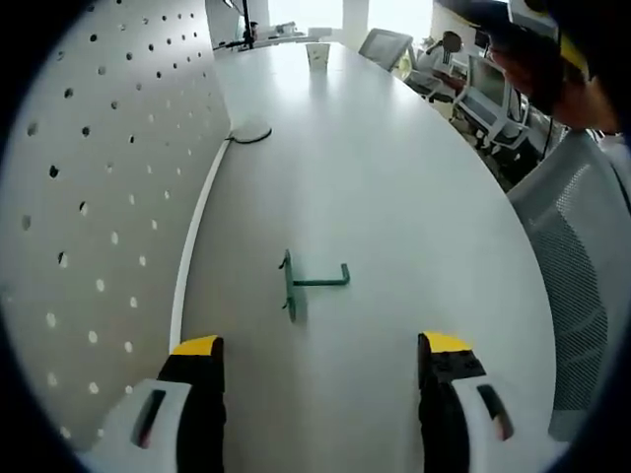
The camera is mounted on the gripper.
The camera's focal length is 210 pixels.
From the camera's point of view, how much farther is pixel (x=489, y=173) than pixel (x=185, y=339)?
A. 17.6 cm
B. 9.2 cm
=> B. 9.2 cm
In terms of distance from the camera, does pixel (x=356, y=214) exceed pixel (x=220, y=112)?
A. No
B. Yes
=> A. No
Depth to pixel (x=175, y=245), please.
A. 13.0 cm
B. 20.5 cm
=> A. 13.0 cm
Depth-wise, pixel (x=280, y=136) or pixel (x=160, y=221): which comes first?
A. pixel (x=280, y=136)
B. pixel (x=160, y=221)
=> B. pixel (x=160, y=221)
